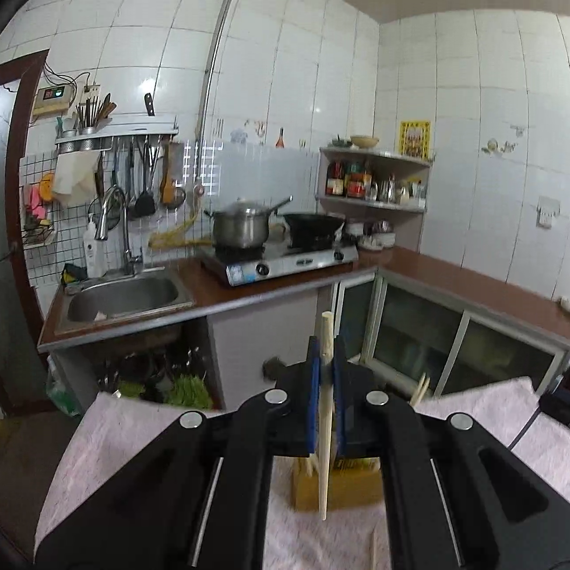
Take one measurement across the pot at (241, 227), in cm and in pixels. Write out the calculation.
Real size ≈ 18.9 cm
Edges: (249, 201), (252, 247)
Size in the image = √((252 − 249)² + (247 − 201)²) = 46 px
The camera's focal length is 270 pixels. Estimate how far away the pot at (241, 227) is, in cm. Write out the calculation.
Depth = focal length × real size ÷ size in the image = 270 × 18.9 ÷ 46 = 110.9 cm
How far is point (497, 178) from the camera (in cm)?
134.7
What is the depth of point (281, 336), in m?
1.205
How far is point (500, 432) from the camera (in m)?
0.416
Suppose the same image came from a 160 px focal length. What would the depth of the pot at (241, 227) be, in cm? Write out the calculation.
Depth = focal length × real size ÷ size in the image = 160 × 18.9 ÷ 46 = 65.7 cm
